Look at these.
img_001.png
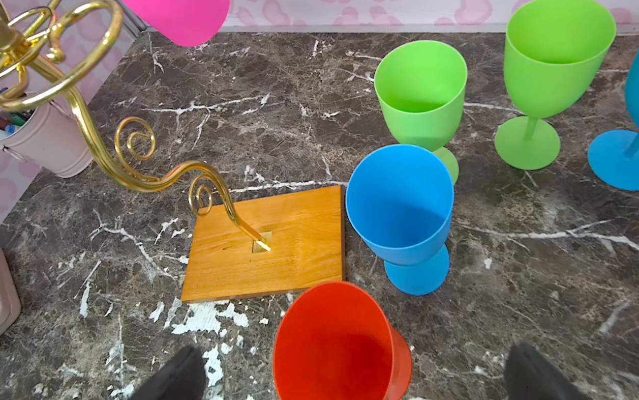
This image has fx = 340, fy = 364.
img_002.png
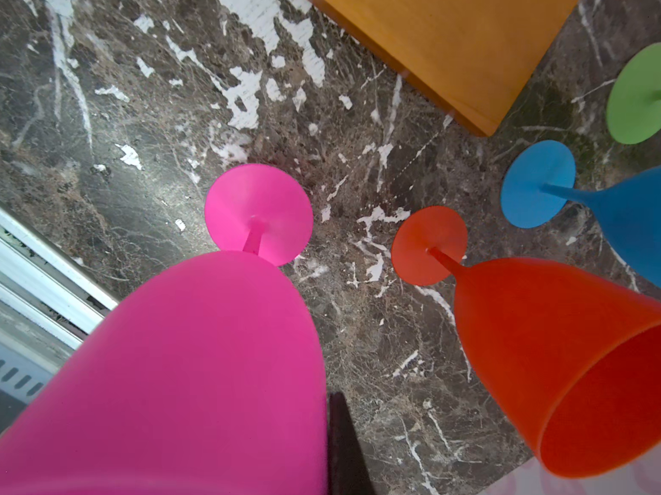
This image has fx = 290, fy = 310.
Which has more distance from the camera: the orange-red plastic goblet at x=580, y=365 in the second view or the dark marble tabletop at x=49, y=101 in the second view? dark marble tabletop
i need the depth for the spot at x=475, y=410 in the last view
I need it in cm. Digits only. 36.8
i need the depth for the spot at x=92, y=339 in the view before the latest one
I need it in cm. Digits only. 50.5
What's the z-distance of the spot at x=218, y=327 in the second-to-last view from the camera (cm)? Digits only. 45.0
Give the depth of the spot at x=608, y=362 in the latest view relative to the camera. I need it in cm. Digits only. 16.0
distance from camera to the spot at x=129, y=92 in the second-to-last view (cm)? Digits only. 73.0
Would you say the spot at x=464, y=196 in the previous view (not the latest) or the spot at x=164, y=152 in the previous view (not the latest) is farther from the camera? spot at x=164, y=152 in the previous view (not the latest)
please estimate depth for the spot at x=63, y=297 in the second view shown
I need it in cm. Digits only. 22.5
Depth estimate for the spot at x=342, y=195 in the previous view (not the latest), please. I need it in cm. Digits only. 45.3
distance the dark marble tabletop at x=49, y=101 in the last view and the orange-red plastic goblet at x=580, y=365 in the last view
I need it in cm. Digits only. 31.2
